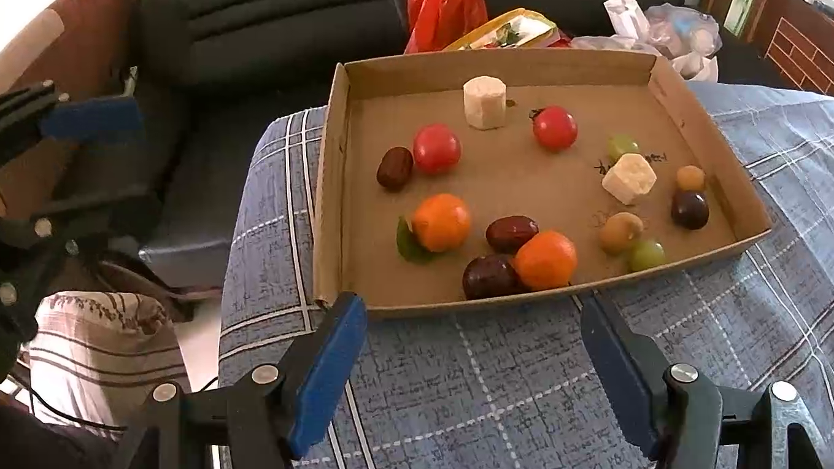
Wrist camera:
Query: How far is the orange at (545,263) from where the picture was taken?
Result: 7.7 inches
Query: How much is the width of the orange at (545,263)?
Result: 1.4 inches
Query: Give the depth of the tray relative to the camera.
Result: 12.3 inches
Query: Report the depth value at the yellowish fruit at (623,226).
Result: 8.7 inches
